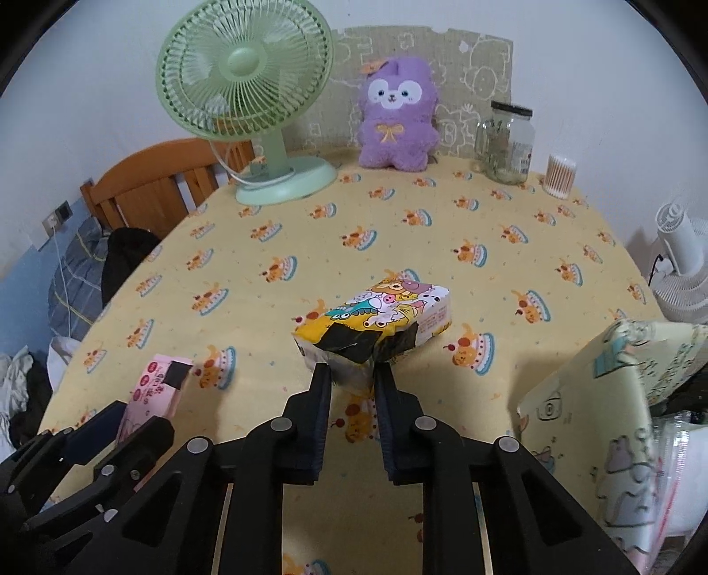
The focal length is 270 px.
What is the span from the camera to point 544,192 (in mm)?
359

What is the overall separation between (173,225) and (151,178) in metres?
0.182

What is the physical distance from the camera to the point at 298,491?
0.125m

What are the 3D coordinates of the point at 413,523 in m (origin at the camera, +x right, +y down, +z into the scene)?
(0.033, 0.117, 0.107)

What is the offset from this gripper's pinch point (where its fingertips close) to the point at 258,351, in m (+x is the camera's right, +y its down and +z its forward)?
(-0.071, 0.000, 0.065)

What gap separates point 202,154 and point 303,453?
721 millimetres

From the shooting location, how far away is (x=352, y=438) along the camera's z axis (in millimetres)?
146

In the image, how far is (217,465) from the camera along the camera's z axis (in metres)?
0.062

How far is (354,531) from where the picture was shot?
0.352 ft

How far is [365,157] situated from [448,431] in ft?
1.480

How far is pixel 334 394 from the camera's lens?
0.549ft

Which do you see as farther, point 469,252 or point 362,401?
point 469,252

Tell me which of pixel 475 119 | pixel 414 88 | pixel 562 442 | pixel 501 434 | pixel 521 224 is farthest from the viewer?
pixel 475 119

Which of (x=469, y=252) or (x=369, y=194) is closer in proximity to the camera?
(x=469, y=252)

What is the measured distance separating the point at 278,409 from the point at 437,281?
0.164 metres

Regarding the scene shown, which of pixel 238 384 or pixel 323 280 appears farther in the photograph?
pixel 323 280

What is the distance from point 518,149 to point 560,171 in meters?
0.089

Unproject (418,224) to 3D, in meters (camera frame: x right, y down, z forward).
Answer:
(0.075, -0.088, 0.292)

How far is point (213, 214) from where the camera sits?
371 millimetres

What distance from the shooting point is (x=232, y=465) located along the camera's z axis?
0.063m

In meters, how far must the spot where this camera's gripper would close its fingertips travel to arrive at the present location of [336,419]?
0.044

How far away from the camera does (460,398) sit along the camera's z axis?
0.156 metres

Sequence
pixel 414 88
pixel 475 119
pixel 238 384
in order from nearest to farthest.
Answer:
pixel 238 384
pixel 414 88
pixel 475 119

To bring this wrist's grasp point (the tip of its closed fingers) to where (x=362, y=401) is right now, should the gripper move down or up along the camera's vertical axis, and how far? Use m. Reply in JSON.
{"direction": "down", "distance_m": 0.025}

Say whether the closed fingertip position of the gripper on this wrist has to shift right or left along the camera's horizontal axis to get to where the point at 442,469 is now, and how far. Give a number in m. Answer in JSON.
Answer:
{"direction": "right", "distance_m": 0.022}

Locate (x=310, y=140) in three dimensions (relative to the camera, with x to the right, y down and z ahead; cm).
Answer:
(-8.9, -35.1, 50.8)
